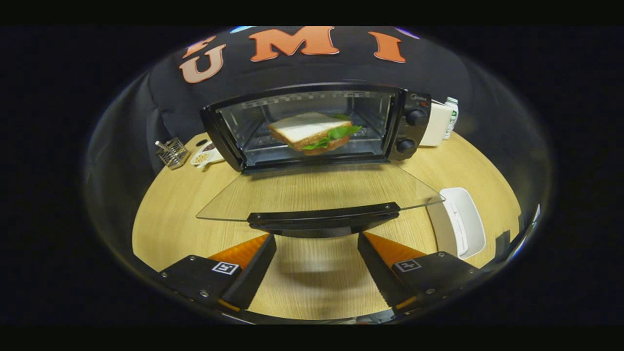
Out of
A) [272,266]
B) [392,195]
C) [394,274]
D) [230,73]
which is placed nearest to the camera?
[394,274]

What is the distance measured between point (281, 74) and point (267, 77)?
5.7 centimetres

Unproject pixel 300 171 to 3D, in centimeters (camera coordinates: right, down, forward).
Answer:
(-3.4, -1.6, 32.6)

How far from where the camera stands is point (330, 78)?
0.500 metres

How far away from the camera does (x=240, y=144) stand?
280 millimetres

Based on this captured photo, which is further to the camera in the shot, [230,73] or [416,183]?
[230,73]

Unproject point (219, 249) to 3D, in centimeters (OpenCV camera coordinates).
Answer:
(-15.6, 13.2, 18.9)

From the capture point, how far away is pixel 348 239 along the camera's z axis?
0.201 metres

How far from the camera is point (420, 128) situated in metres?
0.230

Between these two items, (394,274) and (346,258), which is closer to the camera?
(394,274)

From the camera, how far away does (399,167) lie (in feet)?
1.027

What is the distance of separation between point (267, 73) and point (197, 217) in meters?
0.617

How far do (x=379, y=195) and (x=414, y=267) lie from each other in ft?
0.663

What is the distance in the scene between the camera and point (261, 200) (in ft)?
0.894

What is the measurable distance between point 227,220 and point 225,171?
0.172m

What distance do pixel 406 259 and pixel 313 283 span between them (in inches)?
5.10

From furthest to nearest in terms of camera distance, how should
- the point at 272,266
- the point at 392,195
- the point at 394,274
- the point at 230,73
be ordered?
the point at 230,73
the point at 392,195
the point at 272,266
the point at 394,274

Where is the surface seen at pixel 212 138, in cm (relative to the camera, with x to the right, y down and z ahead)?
(-19.1, -8.5, 23.4)

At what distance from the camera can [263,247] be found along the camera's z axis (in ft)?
0.385

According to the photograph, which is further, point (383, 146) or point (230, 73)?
point (230, 73)

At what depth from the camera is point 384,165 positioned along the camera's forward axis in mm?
319

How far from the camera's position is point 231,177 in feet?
1.082

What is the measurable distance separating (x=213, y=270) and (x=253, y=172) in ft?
0.939
